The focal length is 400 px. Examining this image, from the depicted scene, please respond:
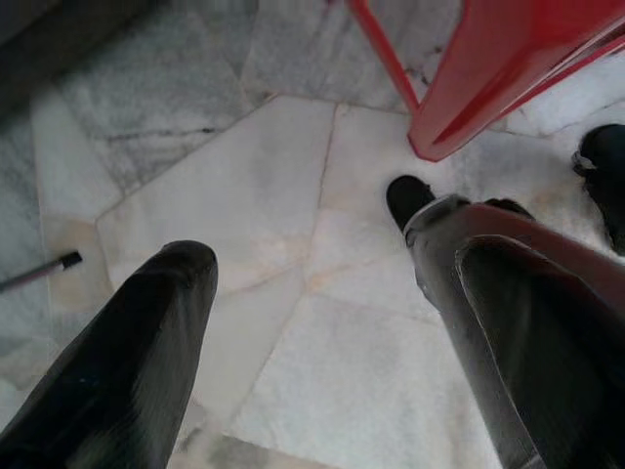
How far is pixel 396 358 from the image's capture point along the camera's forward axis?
0.660 m

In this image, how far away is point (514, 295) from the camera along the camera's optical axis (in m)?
0.079

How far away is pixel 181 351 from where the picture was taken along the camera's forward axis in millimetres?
77

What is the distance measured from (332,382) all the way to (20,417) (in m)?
0.671

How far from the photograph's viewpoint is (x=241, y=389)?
708mm

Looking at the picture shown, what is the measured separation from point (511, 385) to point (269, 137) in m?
0.594

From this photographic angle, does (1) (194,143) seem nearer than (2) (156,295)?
No

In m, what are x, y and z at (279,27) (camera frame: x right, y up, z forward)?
(-0.056, 0.315, 0.605)

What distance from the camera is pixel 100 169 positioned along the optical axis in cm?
69.0

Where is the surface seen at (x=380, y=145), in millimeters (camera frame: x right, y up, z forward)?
(98, 137, 612)

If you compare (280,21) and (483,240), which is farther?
(280,21)

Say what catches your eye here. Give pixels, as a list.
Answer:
- stool (469,68)

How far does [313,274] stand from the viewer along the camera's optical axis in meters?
0.658

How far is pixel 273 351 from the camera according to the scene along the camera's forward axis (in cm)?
68.8

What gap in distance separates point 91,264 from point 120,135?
9.48 inches

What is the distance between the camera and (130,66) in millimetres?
650

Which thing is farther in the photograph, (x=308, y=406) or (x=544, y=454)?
(x=308, y=406)

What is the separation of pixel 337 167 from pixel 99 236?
0.444 meters
